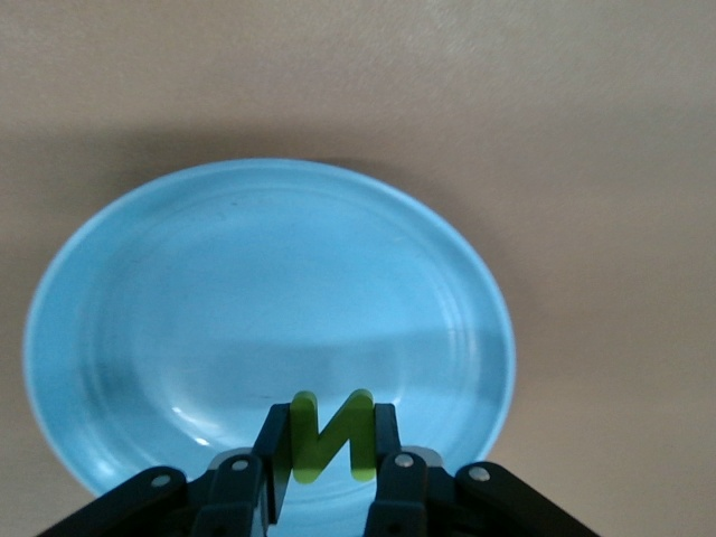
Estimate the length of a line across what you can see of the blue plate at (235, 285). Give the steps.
Real span ≈ 18.3 cm
Edges: (26, 336), (505, 305)
Apparent span = √((505 - 26)² + (336 - 305)²) = 480 px
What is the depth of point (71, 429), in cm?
18.4
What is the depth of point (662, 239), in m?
0.19
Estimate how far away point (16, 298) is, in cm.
18.4
